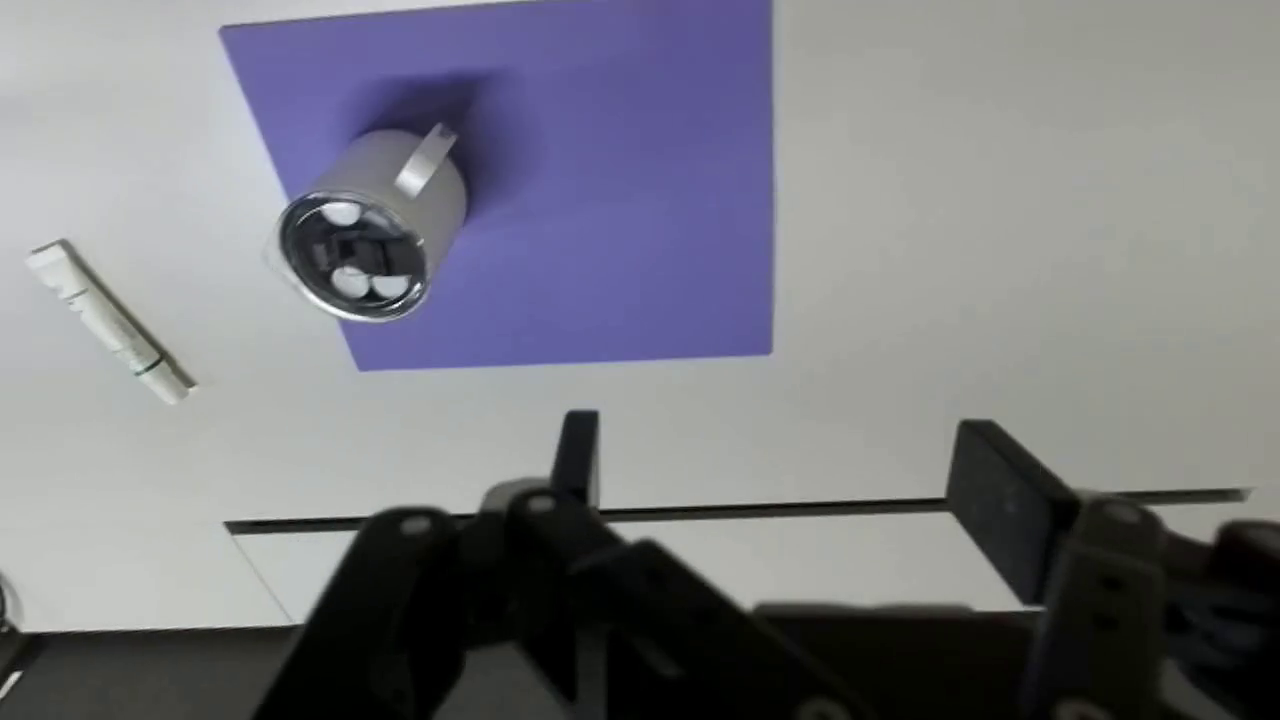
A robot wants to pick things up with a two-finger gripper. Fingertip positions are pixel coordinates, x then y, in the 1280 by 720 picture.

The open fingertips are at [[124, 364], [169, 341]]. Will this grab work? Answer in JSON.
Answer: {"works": true}

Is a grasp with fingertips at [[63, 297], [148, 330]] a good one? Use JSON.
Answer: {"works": false, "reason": "slips"}

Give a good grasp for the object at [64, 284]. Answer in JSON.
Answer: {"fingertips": [[77, 325], [136, 302]]}

